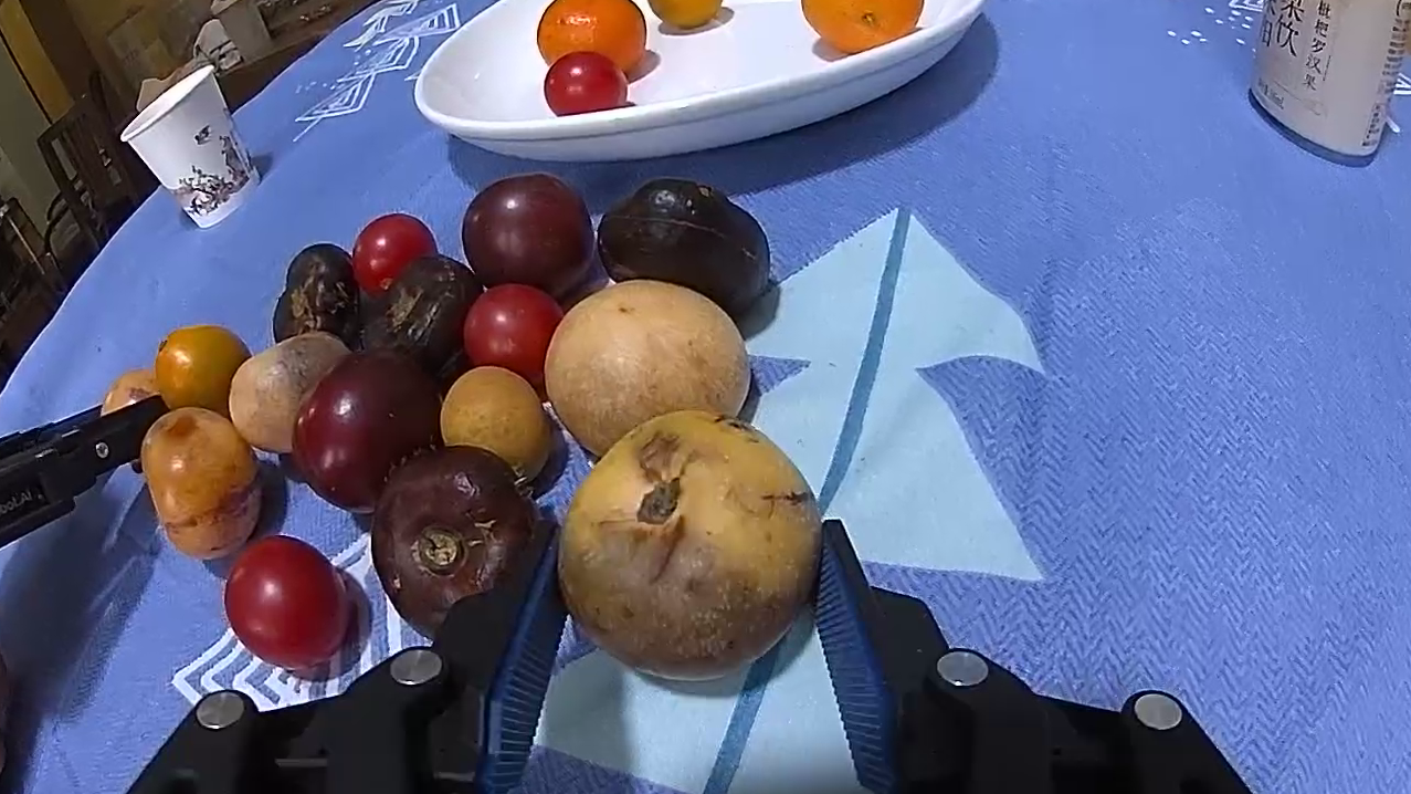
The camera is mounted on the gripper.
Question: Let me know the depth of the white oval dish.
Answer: 27.0 centimeters

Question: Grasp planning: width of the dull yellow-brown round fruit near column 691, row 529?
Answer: 4.2 centimeters

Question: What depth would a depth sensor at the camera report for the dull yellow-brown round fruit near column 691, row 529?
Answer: 10.3 centimeters

